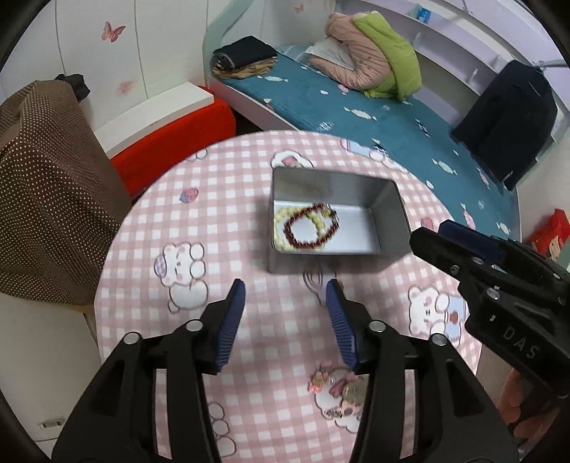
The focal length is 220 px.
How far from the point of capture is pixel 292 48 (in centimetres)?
114.0

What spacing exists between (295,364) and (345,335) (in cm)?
14.5

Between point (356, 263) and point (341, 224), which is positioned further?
point (341, 224)

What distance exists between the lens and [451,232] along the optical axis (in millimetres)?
129

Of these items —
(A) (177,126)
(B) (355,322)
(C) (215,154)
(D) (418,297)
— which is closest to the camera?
(B) (355,322)

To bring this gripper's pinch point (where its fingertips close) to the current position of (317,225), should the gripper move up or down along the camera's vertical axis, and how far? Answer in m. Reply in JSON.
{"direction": "up", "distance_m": 0.039}

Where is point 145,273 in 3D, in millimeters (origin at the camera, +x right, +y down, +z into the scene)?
(-161, 51, 210)

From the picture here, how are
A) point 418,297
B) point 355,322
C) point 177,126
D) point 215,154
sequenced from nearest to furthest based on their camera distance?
point 355,322
point 418,297
point 215,154
point 177,126

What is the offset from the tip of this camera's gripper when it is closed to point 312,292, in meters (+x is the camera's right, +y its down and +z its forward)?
(0.029, 0.033, 0.099)

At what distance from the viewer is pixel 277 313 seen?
8.43 inches

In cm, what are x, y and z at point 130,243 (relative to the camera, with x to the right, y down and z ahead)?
(-19.3, 1.8, 22.2)

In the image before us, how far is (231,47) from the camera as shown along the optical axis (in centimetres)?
86.2

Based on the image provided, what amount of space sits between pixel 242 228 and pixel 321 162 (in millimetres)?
160

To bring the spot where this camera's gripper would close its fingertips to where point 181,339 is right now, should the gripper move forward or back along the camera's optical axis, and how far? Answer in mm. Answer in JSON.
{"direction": "back", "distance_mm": 63}

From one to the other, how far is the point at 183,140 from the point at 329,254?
3.377 ft

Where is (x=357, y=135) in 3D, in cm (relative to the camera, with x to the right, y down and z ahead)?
(30.0, -39.3, 82.6)

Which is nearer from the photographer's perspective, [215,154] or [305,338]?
[305,338]

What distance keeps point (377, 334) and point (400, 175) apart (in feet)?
1.122

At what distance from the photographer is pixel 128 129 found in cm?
74.3

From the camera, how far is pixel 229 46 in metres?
0.870

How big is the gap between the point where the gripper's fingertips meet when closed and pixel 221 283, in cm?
11.5

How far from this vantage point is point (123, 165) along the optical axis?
748 millimetres

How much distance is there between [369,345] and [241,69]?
1.257 metres

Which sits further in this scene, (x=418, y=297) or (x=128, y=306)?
(x=418, y=297)

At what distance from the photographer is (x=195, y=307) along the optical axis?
0.204 m

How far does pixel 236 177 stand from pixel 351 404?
315 mm

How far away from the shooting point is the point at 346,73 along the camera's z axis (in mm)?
1001
